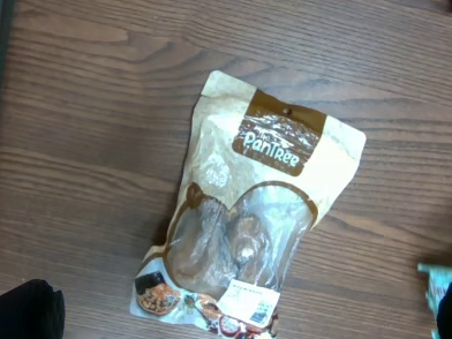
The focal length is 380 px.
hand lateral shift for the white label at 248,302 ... 0.010 m right.
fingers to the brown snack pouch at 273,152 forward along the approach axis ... 0.235 m.
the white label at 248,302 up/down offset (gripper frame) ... 0.176 m down.
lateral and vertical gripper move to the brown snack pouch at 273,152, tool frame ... 0.032 m right / 0.060 m down.
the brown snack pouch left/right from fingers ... 0.032 m right.
